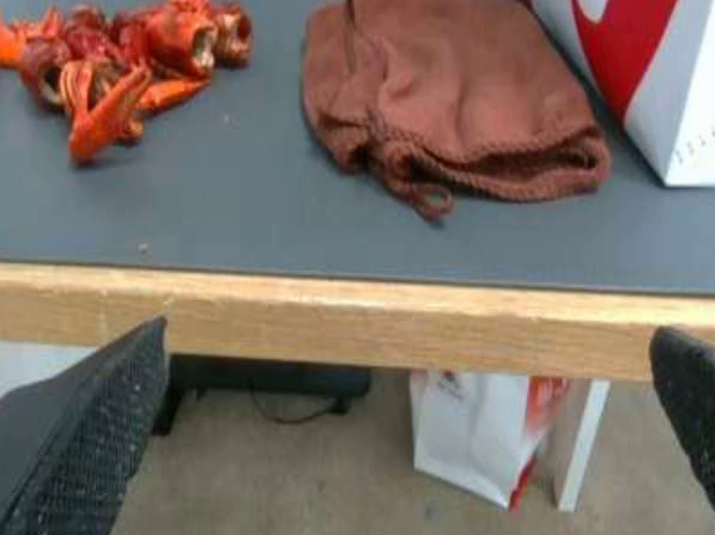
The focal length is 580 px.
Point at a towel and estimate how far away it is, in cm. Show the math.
Location: (450, 109)
Endpoints: (300, 91), (598, 123)
Span in pixels = √((598 - 300)² + (123 - 91)²) = 300 px
Real span ≈ 15.9 cm
Depth = focal length · real span / span in pixels = 580 · 15.9 / 300 = 30.7 cm
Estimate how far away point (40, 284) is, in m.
0.221
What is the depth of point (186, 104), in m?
0.337
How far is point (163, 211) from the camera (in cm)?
25.5
